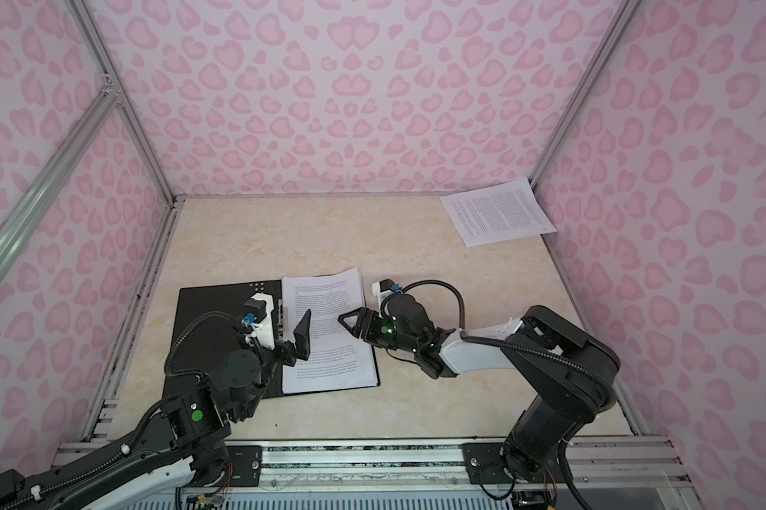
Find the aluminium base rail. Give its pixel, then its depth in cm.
(592, 462), 76.2 cm
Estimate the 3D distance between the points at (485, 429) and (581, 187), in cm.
69.1
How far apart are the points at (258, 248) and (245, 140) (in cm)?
31.9
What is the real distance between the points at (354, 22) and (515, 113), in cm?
51.6
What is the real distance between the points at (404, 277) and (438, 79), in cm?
53.1
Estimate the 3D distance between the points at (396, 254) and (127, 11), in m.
0.892
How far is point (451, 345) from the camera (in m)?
0.651
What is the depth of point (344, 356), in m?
0.881
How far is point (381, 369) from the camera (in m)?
0.870
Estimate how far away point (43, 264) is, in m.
0.748
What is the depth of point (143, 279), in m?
1.092
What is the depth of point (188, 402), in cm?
56.3
